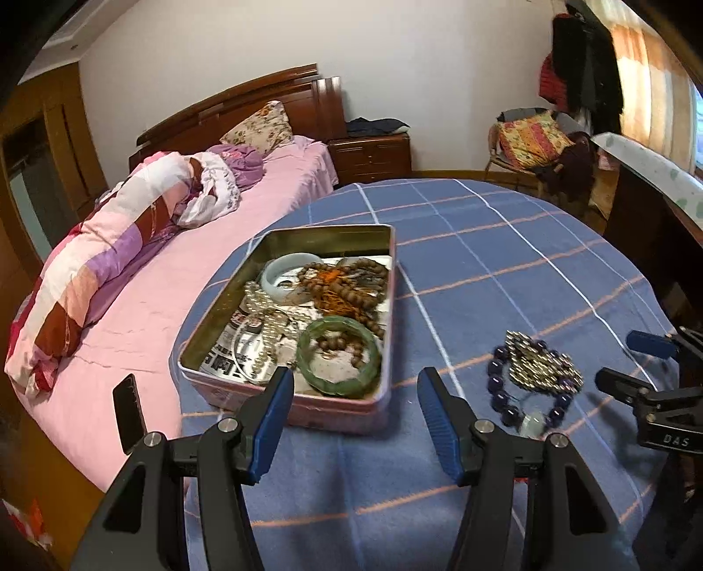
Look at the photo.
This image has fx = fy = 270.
**Question:** What's the distance to the point at (371, 300) from the camera position, in cm? Roughly is fine. Don't use digits.
**Answer:** Twenty-three centimetres.

**Question:** Range to the point at (555, 407), in cm? Roughly is fine. Don't use digits.
**Answer:** Fifteen centimetres.

**Question:** Which sits closer to the camera, the point at (527, 196) or the point at (505, 413), in this frame?
**Answer:** The point at (505, 413).

**Question:** What depth would a depth sensor at the camera report for the point at (332, 106), in cm? Roughly is fine. Don't use digits.
**Answer:** One hundred forty-four centimetres.

